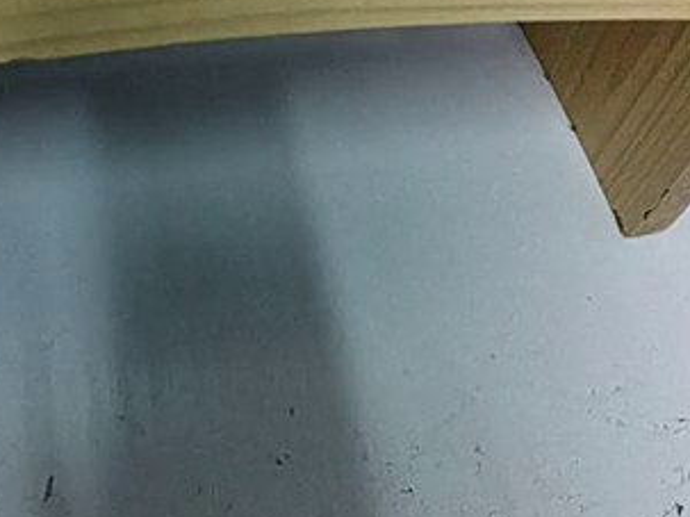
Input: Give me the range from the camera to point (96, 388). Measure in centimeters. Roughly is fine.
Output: Roughly 12 cm from the viewpoint.
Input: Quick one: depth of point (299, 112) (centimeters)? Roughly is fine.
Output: 15 cm, roughly.
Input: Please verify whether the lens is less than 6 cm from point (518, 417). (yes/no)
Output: no
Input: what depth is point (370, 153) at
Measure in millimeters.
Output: Around 148 mm.
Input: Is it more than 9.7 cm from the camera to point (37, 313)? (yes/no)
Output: yes
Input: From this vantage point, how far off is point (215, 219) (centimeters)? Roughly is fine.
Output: It's 14 cm away.
